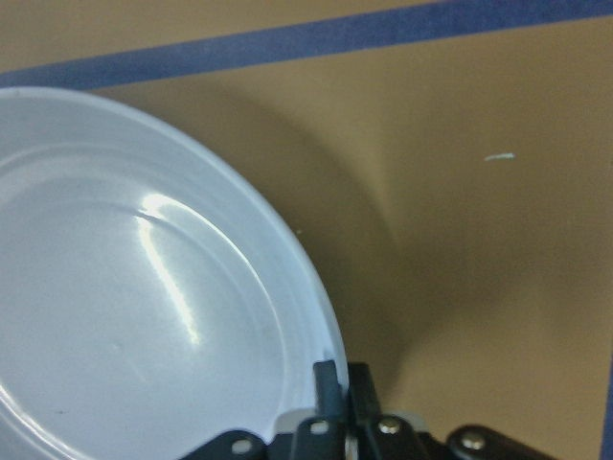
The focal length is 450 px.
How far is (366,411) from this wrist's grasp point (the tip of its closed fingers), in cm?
3.8

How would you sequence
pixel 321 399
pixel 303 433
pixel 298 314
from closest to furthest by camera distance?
1. pixel 303 433
2. pixel 321 399
3. pixel 298 314

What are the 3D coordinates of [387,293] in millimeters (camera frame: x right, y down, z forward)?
(28, 23, 158)

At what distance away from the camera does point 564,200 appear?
139mm

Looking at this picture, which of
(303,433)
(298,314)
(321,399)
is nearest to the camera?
(303,433)

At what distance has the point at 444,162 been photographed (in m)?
0.141

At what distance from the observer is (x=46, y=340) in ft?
0.600

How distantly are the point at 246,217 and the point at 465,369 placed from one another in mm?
97

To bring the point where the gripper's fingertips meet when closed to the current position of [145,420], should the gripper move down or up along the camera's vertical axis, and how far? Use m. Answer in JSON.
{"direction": "down", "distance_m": 0.022}

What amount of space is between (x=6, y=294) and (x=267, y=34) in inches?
5.66

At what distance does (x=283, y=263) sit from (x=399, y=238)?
4.0cm

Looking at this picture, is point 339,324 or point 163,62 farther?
point 339,324

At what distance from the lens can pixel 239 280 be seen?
0.526 feet

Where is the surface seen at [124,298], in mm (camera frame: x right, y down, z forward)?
(-70, 26, 170)

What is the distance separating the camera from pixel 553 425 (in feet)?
0.541

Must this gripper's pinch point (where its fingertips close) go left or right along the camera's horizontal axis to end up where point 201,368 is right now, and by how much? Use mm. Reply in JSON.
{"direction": "left", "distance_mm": 54}

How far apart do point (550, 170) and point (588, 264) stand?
34 mm

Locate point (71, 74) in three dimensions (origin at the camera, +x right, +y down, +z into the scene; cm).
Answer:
(-8.1, -5.3, 15.2)

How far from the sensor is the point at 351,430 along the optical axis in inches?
5.00

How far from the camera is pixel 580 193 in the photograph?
0.137 m

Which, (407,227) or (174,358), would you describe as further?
(174,358)

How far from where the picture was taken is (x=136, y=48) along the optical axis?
145mm

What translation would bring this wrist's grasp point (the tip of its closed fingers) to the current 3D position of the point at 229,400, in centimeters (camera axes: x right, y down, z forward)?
(-4.3, 1.0, 1.7)

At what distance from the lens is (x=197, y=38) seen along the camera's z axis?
141mm

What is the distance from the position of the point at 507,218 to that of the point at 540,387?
66 millimetres

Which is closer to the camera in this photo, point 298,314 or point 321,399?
point 321,399
